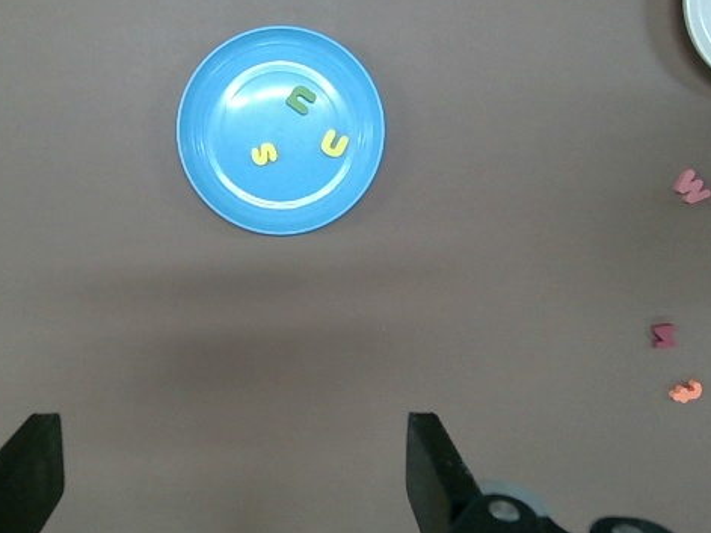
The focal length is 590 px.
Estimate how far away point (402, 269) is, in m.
0.598
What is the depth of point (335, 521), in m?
0.628
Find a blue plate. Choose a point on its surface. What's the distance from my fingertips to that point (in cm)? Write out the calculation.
Where the fingertips would meet: pixel (236, 425), depth ≈ 16.4 cm
Blue plate: pixel (280, 113), depth ≈ 57.3 cm
Ahead = object depth - fingertip depth = 57.3 - 16.4 = 40.9 cm
Right of the fingertips ≈ 1.7 cm
Down from the fingertips ≈ -15.1 cm
Straight-line distance = √(ahead² + right² + down²) = √(40.9² + 1.7² + (-15.1)²) = 43.6 cm
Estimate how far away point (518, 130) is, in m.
0.583
